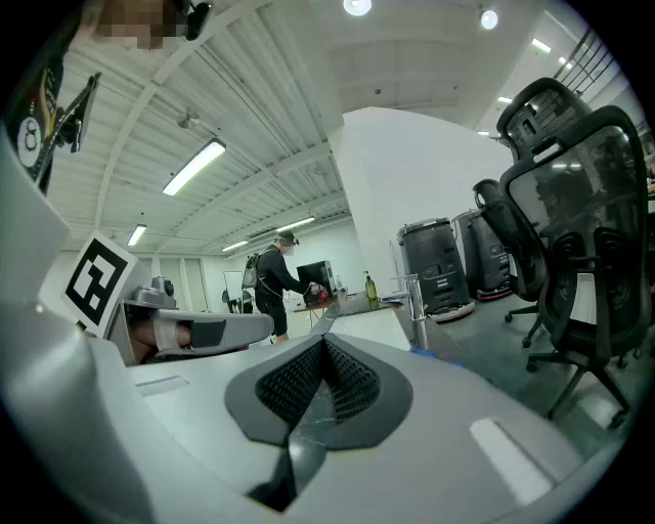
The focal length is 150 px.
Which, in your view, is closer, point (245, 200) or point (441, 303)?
point (441, 303)

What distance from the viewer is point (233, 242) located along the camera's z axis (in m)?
4.578

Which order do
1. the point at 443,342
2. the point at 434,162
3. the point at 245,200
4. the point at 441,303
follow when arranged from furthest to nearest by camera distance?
the point at 245,200 → the point at 434,162 → the point at 441,303 → the point at 443,342

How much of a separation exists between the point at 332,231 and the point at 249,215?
2550 mm

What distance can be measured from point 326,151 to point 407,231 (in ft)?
5.653

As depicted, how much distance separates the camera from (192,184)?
1997mm

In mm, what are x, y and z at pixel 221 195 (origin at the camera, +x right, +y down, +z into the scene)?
(-2098, -1281, 2583)

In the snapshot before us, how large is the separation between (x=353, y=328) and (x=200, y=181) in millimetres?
3126

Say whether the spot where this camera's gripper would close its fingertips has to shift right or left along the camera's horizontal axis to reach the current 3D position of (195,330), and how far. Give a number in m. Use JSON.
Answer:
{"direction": "left", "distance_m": 0.095}

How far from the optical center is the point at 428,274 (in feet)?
4.575

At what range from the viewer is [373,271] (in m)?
1.471

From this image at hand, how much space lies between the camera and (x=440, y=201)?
186.7 cm

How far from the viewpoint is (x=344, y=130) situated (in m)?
1.540

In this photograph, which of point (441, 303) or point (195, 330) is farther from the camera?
point (441, 303)

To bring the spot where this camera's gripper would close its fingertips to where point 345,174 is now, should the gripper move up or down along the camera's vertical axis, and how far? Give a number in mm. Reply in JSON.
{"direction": "up", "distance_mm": 996}

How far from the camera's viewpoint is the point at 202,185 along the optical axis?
2126 millimetres

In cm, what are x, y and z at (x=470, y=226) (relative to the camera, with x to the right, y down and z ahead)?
(171.1, -40.6, 143.9)

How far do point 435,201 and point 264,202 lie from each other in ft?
11.316

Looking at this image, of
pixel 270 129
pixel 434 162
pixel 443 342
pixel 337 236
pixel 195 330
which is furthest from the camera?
pixel 337 236

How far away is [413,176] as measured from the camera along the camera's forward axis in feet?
6.376

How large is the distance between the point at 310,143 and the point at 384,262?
2097 mm

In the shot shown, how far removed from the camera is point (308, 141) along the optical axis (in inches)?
78.89

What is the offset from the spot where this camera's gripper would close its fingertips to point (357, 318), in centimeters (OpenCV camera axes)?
(15.9, 24.1, 63.5)

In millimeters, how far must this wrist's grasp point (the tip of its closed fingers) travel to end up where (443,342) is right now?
423

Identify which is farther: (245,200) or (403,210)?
(245,200)

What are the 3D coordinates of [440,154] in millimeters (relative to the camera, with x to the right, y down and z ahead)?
(1871, -1763, 1911)

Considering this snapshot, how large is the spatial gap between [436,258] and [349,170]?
130.3 cm
